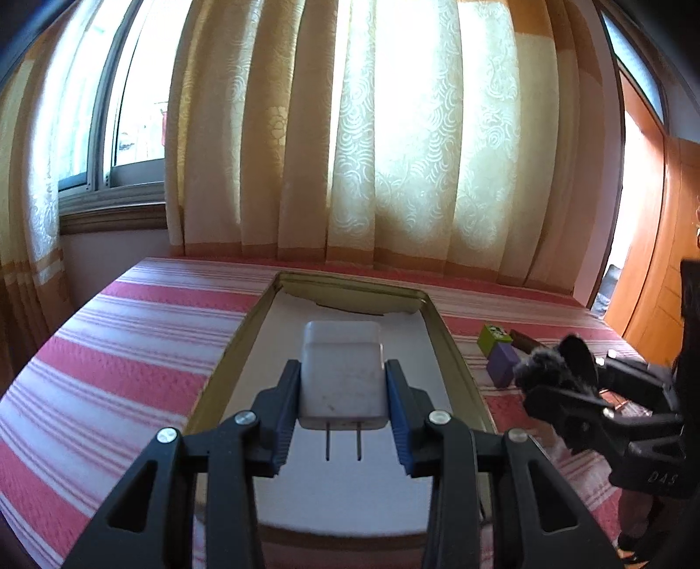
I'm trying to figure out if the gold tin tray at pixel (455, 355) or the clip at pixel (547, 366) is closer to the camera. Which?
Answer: the clip
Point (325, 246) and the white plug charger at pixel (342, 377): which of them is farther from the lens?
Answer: Point (325, 246) is the farther one.
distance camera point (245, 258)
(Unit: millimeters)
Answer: Its depth is about 491 mm.
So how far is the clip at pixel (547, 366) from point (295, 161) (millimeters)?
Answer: It's about 441 mm.
